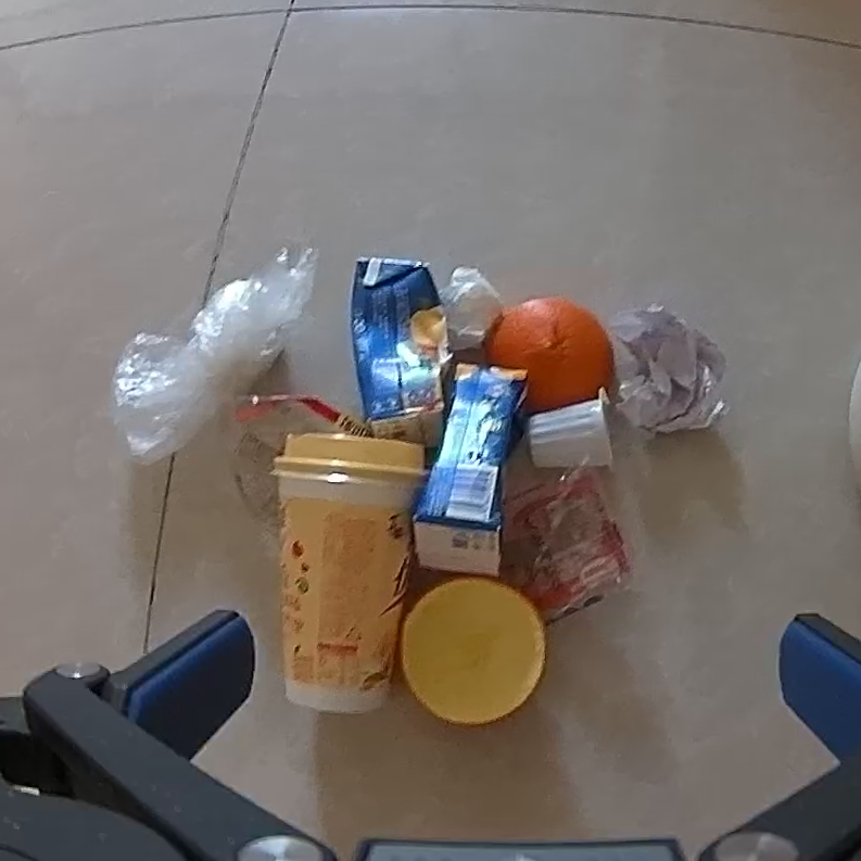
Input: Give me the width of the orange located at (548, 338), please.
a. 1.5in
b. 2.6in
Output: b
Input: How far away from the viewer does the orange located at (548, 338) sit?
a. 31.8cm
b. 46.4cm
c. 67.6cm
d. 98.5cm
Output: b
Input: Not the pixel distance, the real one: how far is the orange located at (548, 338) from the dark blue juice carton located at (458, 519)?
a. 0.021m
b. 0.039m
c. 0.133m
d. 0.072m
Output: c
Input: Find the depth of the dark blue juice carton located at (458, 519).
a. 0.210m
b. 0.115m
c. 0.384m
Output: c
